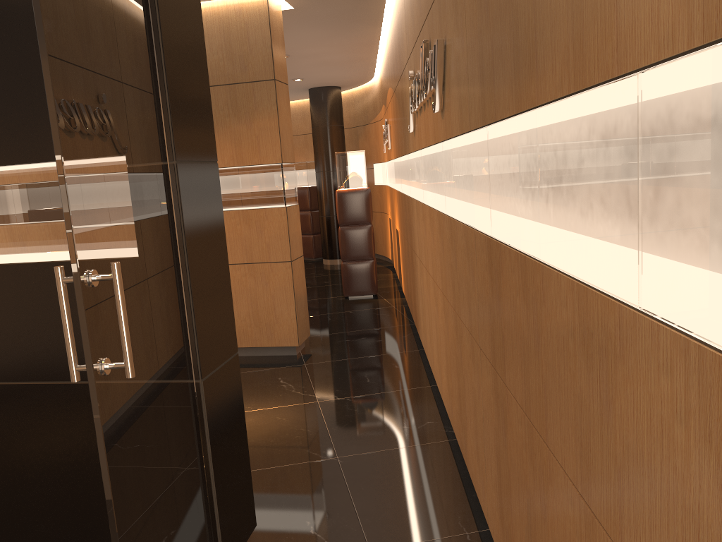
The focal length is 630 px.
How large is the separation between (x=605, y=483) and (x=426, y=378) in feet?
12.8

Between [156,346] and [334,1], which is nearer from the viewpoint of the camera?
[156,346]

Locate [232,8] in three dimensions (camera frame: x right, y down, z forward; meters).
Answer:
(-1.16, -2.35, 5.61)

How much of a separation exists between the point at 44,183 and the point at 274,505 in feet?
6.48

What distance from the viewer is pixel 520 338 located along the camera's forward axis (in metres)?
1.95

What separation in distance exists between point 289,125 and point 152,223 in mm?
4041

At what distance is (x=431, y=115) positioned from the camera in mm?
3817

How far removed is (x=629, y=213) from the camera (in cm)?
110

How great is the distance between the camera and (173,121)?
2.39 metres

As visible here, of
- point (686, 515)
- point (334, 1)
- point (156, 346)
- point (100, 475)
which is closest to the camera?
point (686, 515)

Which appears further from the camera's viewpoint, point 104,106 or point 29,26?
point 29,26

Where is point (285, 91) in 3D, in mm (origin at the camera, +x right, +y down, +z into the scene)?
(-714, -1707, 5949)

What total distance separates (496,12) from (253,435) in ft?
10.6

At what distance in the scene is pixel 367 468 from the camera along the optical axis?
3682 millimetres

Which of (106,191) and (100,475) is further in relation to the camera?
(100,475)

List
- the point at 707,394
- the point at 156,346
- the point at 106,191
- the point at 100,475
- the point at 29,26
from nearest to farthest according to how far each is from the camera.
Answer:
the point at 707,394
the point at 106,191
the point at 156,346
the point at 29,26
the point at 100,475

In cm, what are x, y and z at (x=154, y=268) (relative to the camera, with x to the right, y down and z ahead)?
(-71, -1, 216)

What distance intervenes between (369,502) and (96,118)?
2387 millimetres

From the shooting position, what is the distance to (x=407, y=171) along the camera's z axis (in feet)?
20.3

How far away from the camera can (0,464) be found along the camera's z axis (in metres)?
2.79

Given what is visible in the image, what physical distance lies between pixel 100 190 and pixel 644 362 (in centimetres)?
145

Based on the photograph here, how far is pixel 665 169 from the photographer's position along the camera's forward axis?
3.15 ft

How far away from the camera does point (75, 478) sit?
8.95 feet
